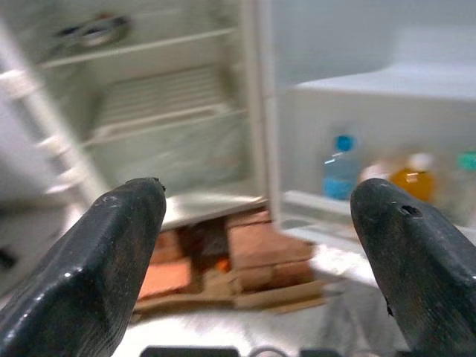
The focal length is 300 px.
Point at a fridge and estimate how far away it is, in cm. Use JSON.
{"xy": [253, 63], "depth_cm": 58.0}
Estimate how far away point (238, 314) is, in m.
0.857
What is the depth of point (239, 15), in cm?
58.3
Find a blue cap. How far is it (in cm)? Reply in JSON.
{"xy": [344, 141], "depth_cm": 51.7}
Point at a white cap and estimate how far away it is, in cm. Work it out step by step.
Location: (420, 161)
Edges: (420, 152), (420, 171)
Size in the image = 171 − 152 = 19 px
Physical size ≈ 3.0 cm
Depth = focal length × physical size / size in the image = 300 × 3.0 / 19 = 47.4 cm
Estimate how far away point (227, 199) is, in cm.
84.7
